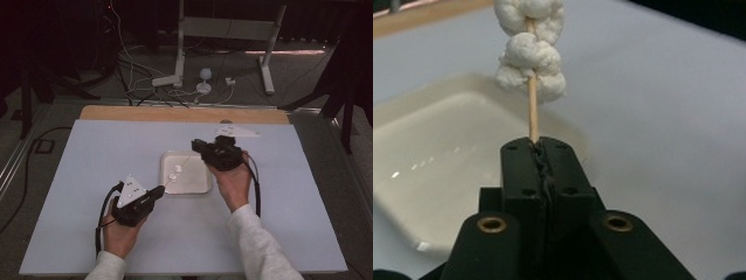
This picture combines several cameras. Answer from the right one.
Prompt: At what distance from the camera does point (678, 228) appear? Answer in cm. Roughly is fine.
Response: It's roughly 25 cm from the lens.

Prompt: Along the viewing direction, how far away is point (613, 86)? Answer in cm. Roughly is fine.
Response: About 37 cm.

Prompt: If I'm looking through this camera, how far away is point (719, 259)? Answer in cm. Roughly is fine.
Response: That's 23 cm.

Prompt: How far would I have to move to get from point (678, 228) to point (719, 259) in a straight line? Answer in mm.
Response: approx 28 mm

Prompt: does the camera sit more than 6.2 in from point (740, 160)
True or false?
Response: True

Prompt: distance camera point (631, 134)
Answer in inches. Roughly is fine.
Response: Maybe 13 in.

